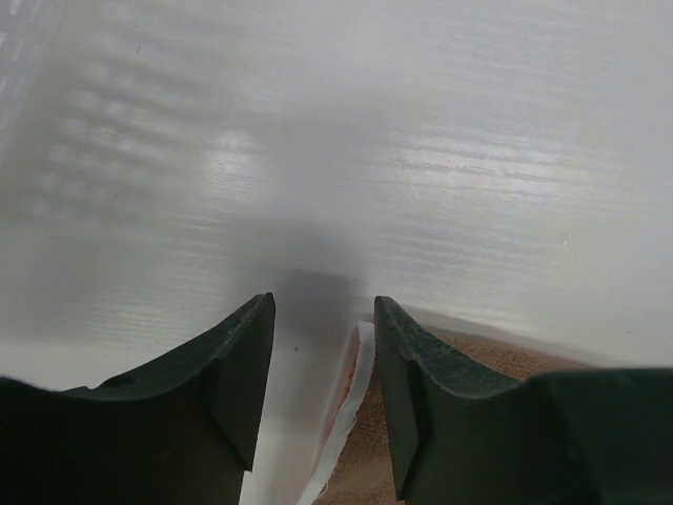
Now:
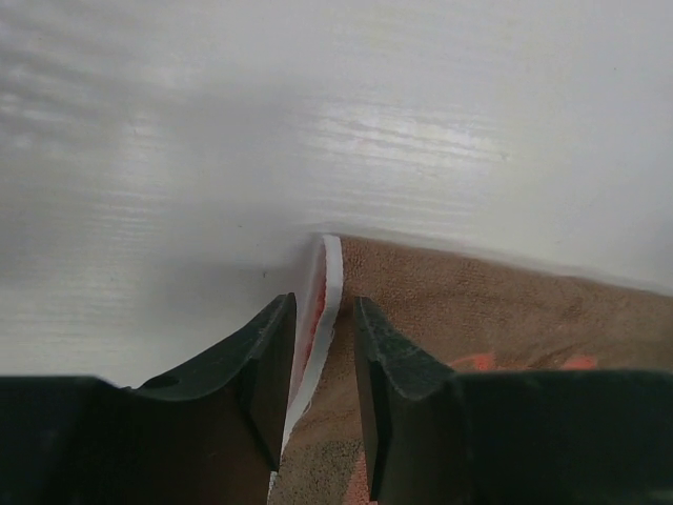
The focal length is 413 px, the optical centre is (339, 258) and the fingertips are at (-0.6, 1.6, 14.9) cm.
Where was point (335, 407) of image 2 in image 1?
[357, 489]
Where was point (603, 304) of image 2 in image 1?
out of view
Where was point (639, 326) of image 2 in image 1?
out of view
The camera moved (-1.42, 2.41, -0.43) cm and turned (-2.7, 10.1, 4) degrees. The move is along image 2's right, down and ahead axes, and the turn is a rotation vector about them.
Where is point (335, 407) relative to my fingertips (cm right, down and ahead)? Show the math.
In image 1: (357, 489)
Lens distortion: small
Without the rotation = (357, 489) rotated by (2.7, -10.1, -4) degrees = (300, 466)
Disparity in y = 466 - 407 = 59 px
Pixels from centre = 466 - 258 = 208 px
Depth = (focal length * move down - pixels from centre * move ahead) / disparity = (413 * 2.41 - 208 * (-0.43)) / 59 = (995.33 - (-89.44)) / 59 = 1084.77 / 59 = 18.4 cm
Right of the camera = (x - centre x) * depth / focal length = (335 - 339) * 18.4 / 413 = -0.2 cm
Down from the camera = (y - centre y) * depth / focal length = (407 - 258) * 18.4 / 413 = 6.6 cm
Offset = (right, down, depth) - fingertips = (-0.2, 6.6, 18.4) - (-0.6, 1.6, 14.9) = (0.4, 5.0, 3.5) cm
If I closed now, would that point be between the fingertips? no
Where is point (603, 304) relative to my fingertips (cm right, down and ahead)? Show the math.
In image 1: out of view, so can't triangulate
Estimated depth ≈ 21.3 cm
Right of the camera ≈ 13.8 cm
Down from the camera ≈ 2.4 cm
Offset = (right, down, depth) - fingertips = (13.8, 2.4, 21.3) - (-0.6, 1.6, 14.9) = (14.4, 0.8, 6.4) cm
If I closed now, would that point be between the fingertips? no
